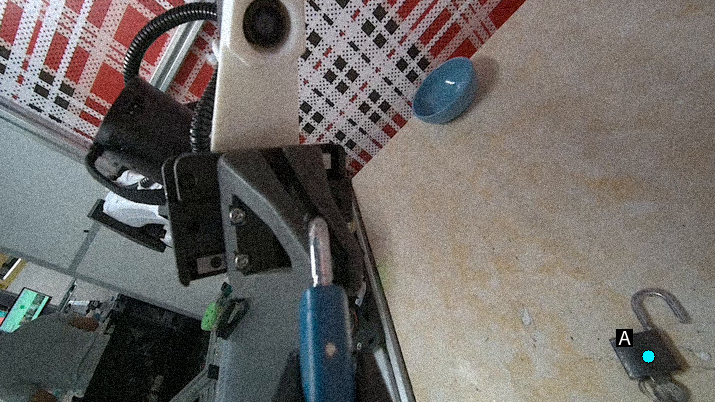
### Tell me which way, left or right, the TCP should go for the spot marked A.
right

